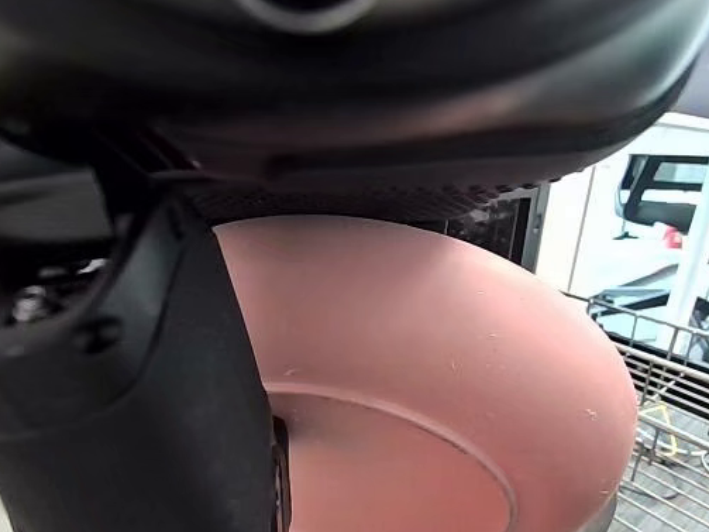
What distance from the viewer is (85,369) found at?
0.04 metres

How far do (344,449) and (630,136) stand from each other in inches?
4.42

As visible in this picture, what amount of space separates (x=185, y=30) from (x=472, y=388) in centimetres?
8.7

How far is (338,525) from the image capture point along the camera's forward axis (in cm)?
16.0

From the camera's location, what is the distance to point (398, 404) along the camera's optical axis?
0.10 meters

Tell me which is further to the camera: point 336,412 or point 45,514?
point 336,412

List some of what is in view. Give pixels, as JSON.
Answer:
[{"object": "round pink plate", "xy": [454, 380]}]

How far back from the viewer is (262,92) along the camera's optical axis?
0.160ft

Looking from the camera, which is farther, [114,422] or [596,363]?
[596,363]

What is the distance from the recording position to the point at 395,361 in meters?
0.09

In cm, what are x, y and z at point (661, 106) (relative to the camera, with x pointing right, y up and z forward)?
(4.4, 2.3, 6.2)

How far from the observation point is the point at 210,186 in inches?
2.57

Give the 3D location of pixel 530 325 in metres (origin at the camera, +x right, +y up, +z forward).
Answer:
(0.040, -0.013, 0.099)

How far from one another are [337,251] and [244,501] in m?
0.05

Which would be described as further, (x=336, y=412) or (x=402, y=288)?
(x=336, y=412)

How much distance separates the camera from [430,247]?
9.6 centimetres

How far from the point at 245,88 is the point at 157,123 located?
0.01 m

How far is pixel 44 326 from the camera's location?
4.3cm
